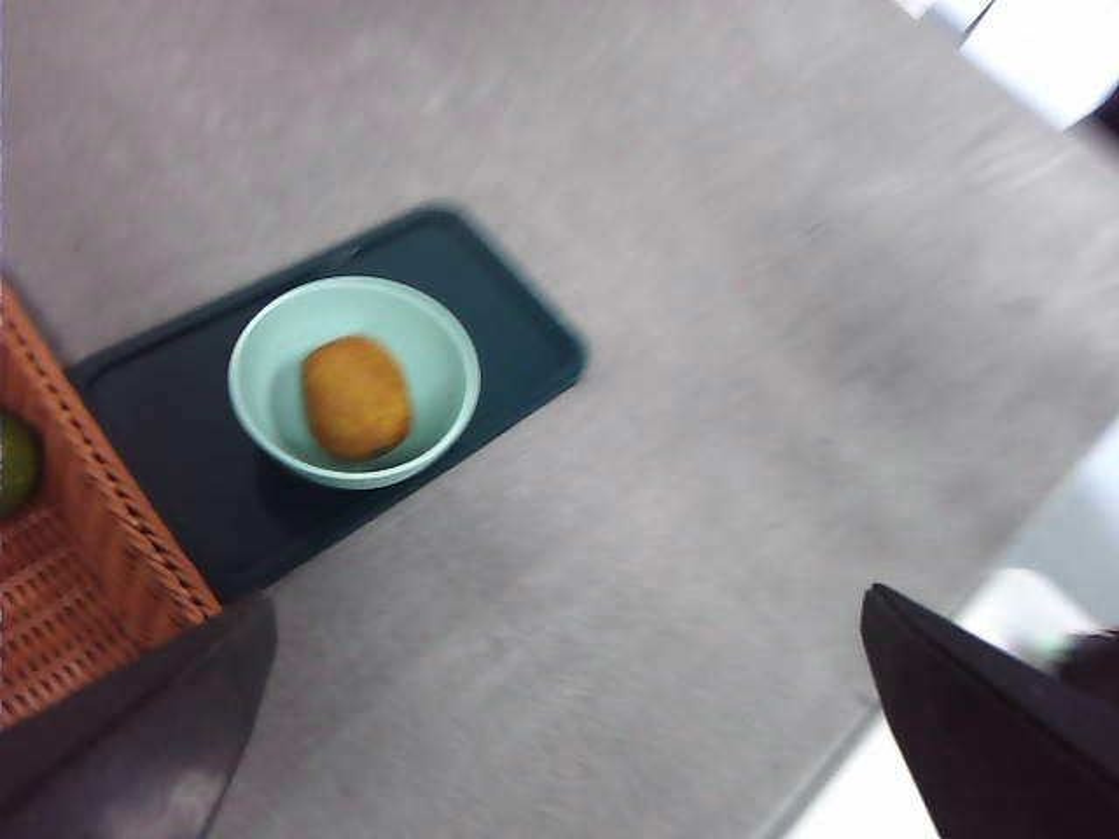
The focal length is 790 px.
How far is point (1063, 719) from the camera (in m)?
0.082
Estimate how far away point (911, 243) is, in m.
0.646
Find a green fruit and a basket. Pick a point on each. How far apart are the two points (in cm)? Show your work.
Green fruit: at (16, 462), depth ~ 35.8 cm
Basket: at (77, 560), depth ~ 38.2 cm
Offset in the image plane ~ 5.0 cm
Depth offset = 38.2 - 35.8 = 2.4 cm
Total distance = sqrt(offset in the image plane**2 + depth offset**2) = sqrt(5.0**2 + 2.4**2) = 5.5 cm
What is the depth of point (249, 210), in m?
0.517
